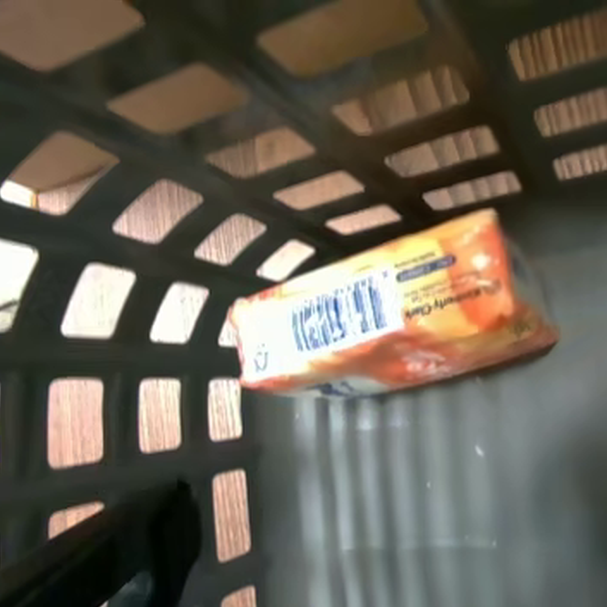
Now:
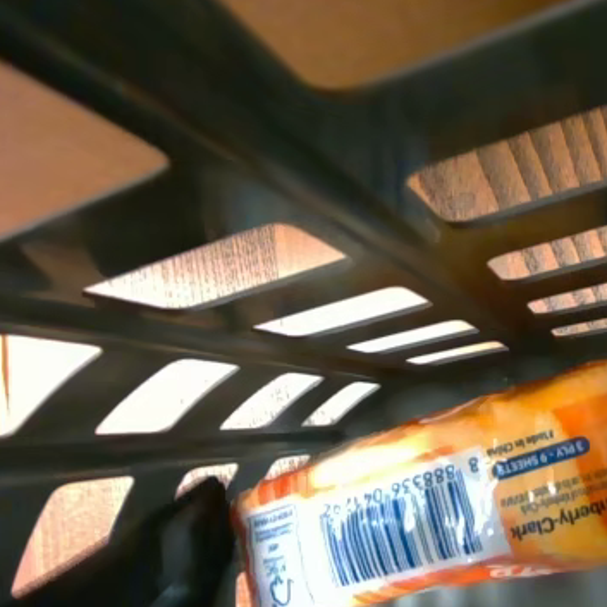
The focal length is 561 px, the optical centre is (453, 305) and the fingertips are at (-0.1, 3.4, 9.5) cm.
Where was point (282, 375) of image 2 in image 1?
[236, 216]
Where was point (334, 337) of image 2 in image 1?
[263, 183]
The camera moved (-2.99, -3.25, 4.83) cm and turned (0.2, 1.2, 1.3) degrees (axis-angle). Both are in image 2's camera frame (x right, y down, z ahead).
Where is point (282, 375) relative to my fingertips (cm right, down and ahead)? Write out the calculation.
In image 1: (236, 216)
Lens distortion: small
Corrected for the turn = (236, 216) rotated by (-0.2, -1.2, -1.3) degrees = (221, 222)
Disparity in y = 222 − 375 = -153 px
Pixels from centre = 222 − 305 = -83 px
Depth = (focal length × move down − pixels from centre × move ahead) / disparity = (561 × (-3.25) − (-83) × 4.83) / (-153) = (-1823.25 − (-400.89)) / (-153) = -1422.36 / (-153) = 9.3 cm
Right of the camera = (x − centre x) × depth / focal length = (282 − 453) × 9.3 / 561 = -2.8 cm
Down from the camera = (y − centre y) × depth / focal length = (375 − 305) × 9.3 / 561 = 1.2 cm
Offset = (right, down, depth) − fingertips = (-2.8, 1.2, 9.3) − (-0.1, 3.4, 9.5) = (-2.7, -2.2, -0.2) cm
Between the fingers? no
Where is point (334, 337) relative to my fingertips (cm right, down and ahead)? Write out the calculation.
In image 1: (263, 183)
Lens distortion: small
Corrected for the turn = (263, 183) rotated by (-0.2, -1.2, -1.3) degrees = (247, 189)
Disparity in y = 189 − 337 = -148 px
Pixels from centre = 189 − 305 = -116 px
Depth = (focal length × move down − pixels from centre × move ahead) / disparity = (561 × (-3.25) − (-116) × 4.83) / (-148) = (-1823.25 − (-560.28)) / (-148) = -1262.97 / (-148) = 8.5 cm
Right of the camera = (x − centre x) × depth / focal length = (334 − 453) × 8.5 / 561 = -1.8 cm
Down from the camera = (y − centre y) × depth / focal length = (337 − 305) × 8.5 / 561 = 0.5 cm
Offset = (right, down, depth) − fingertips = (-1.8, 0.5, 8.5) − (-0.1, 3.4, 9.5) = (-1.7, -2.9, -1.0) cm
Between the fingers? no
